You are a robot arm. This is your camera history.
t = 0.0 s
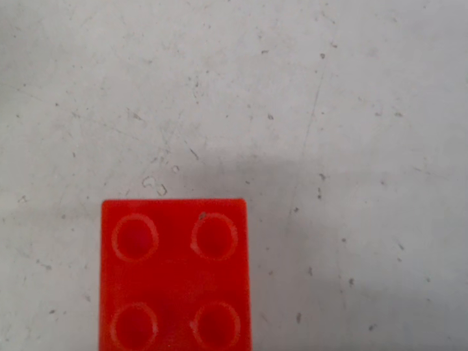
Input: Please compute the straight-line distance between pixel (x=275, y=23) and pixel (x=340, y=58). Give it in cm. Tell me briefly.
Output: Just about 2.5 centimetres.
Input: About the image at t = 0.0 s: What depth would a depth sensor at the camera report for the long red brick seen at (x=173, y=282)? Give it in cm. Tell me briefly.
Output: Its depth is about 8.8 centimetres.
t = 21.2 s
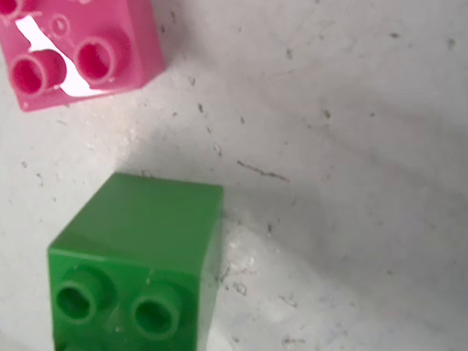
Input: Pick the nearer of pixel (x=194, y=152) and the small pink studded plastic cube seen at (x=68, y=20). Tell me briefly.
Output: The small pink studded plastic cube seen at (x=68, y=20) is the nearer one.
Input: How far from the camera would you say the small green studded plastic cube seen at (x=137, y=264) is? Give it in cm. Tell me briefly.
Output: Looks like 8.6 centimetres.
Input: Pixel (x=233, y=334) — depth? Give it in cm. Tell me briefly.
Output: Around 13.3 centimetres.
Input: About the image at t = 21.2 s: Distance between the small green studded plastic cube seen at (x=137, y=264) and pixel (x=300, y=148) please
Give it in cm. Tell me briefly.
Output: Somewhere around 4.9 centimetres.
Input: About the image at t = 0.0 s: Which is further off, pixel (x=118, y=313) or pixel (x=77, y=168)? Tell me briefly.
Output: Pixel (x=77, y=168) is the farther one.
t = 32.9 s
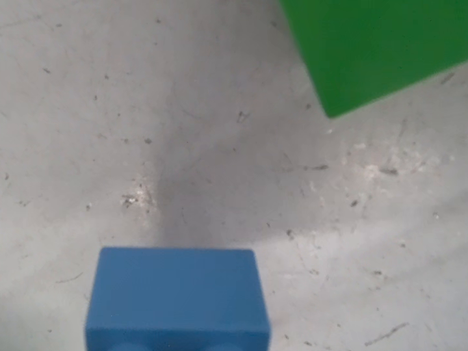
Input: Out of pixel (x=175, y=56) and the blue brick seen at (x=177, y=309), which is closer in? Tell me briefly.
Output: Should be the blue brick seen at (x=177, y=309).
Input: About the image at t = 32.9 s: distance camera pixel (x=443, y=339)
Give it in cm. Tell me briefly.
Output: Looks like 13.5 centimetres.
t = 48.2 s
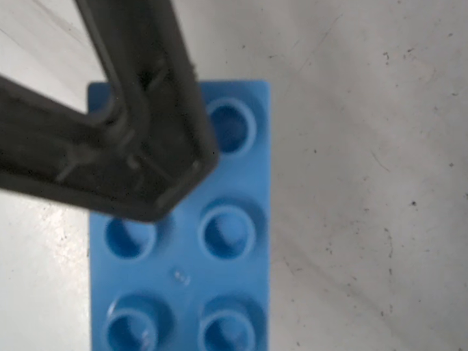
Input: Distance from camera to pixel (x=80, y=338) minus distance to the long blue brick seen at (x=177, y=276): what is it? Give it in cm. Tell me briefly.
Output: by 9.7 centimetres
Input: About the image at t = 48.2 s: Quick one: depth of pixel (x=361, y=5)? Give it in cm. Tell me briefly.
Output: 16.9 centimetres, roughly.
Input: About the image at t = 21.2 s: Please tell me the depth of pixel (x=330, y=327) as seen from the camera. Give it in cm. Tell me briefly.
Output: 12.8 centimetres or so.
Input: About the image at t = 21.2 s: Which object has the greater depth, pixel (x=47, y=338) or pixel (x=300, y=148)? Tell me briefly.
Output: Pixel (x=47, y=338).
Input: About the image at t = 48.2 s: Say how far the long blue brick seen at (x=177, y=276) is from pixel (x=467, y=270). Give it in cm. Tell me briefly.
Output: Somewhere around 14.2 centimetres.
